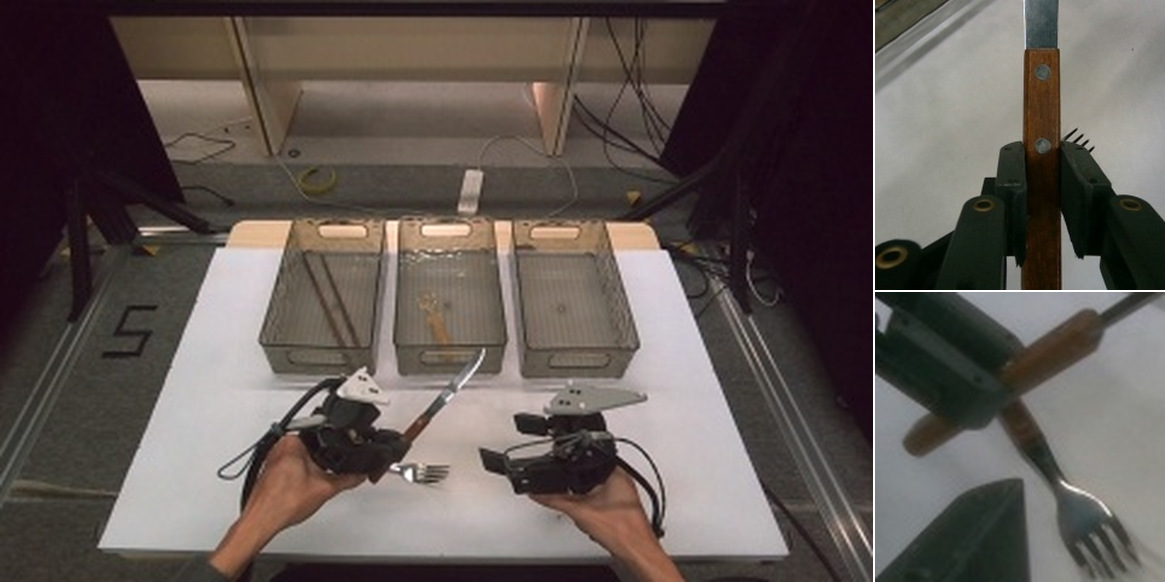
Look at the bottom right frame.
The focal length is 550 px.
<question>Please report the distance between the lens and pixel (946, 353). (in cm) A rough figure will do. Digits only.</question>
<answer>18</answer>
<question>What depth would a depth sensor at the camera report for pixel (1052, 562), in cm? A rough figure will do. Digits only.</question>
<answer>23</answer>
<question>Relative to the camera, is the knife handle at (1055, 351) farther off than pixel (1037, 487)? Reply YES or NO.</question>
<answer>NO.</answer>
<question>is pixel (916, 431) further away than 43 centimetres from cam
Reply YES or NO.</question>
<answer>NO.</answer>
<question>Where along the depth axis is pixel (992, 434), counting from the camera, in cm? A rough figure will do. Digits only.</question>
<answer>30</answer>
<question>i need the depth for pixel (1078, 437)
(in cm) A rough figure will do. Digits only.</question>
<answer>27</answer>
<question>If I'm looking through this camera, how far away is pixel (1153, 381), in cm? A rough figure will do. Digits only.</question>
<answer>27</answer>
